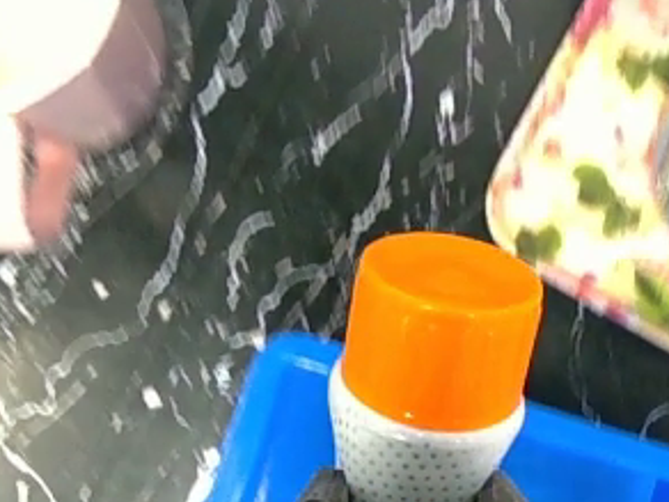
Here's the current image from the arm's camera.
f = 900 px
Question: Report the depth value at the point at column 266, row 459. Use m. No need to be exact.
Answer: 0.29 meters

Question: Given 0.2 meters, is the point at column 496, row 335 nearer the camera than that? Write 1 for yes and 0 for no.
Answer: 1

